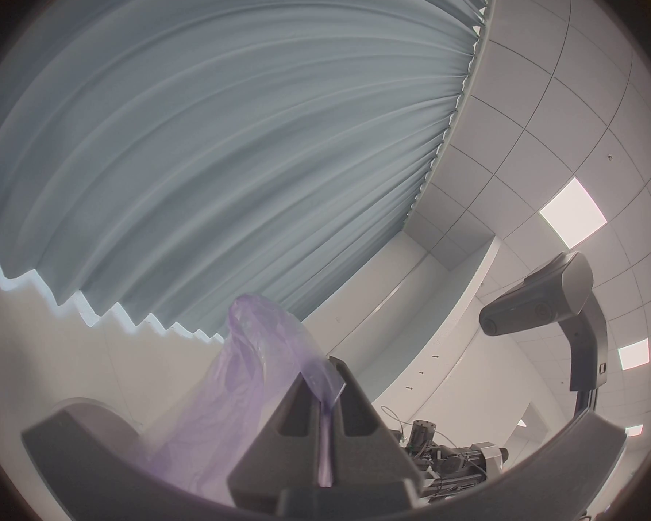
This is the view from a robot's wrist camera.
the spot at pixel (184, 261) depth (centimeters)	60.2
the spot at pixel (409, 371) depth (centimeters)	132.3
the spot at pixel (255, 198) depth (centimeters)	69.6
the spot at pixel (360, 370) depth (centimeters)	226.0
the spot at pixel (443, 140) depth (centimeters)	154.2
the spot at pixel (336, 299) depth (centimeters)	253.1
